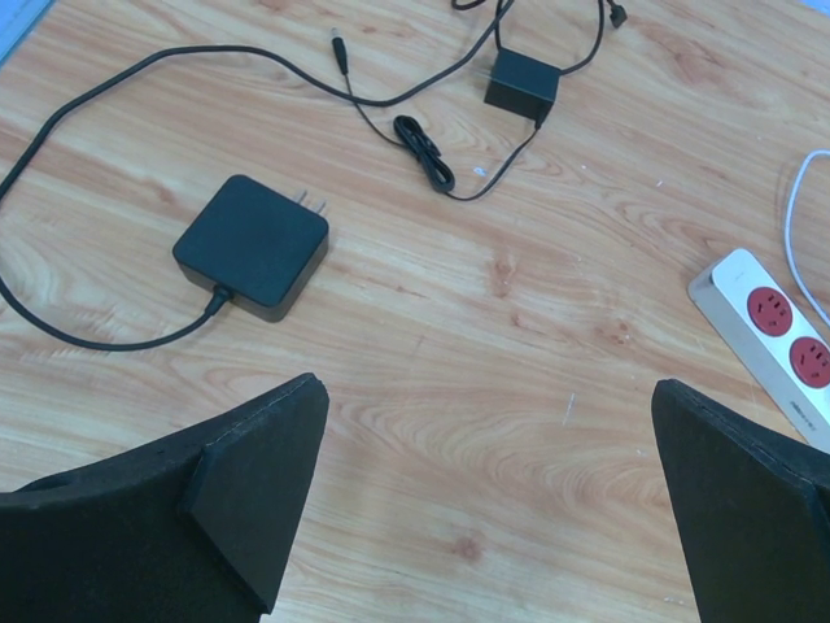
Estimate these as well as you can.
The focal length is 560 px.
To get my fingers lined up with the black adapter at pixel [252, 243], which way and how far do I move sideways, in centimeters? Left by 13.3 cm.
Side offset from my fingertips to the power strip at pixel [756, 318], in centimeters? Right by 17.8 cm.
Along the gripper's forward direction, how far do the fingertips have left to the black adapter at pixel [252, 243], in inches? ~5.5 in.
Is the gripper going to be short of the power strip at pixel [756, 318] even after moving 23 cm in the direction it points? No.
